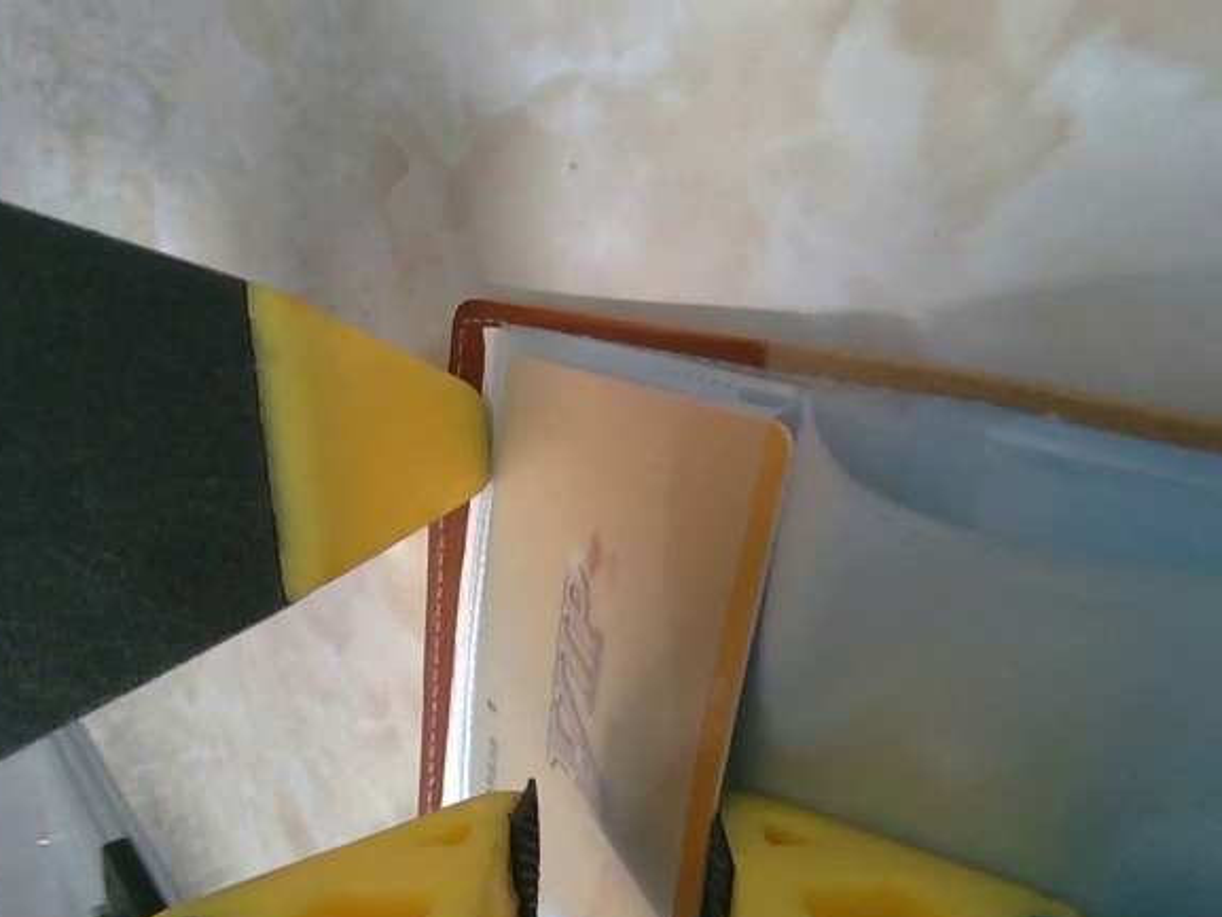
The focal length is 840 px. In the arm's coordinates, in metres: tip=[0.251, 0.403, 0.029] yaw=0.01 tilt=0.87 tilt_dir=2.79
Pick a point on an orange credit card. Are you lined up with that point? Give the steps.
Orange credit card: at (623, 638)
Where the gripper would land if it went straight down: (647, 817)
Offset right in the picture ≈ -0.006 m
Offset up in the picture ≈ 0.019 m
Picture right, in the arm's axes = (cos(yaw), sin(yaw)) = (cos(0.01), sin(0.01)) = (1.000, 0.010)
Picture up, in the arm's axes = (-sin(yaw), cos(yaw)) = (-0.010, 1.000)
Move = offset right × picture right + offset up × picture up = -0.006 × (1.000, 0.010) + 0.019 × (-0.010, 1.000) = (-0.006, 0.019) m
Target = tip + move = (0.251, 0.403) + (-0.006, 0.019) = (0.245, 0.422) m
Length of the move = √((-0.006)² + 0.019²) = 0.01992 m
Lined up (within 0.02 m)? 0.01992 < 0.02, so yes
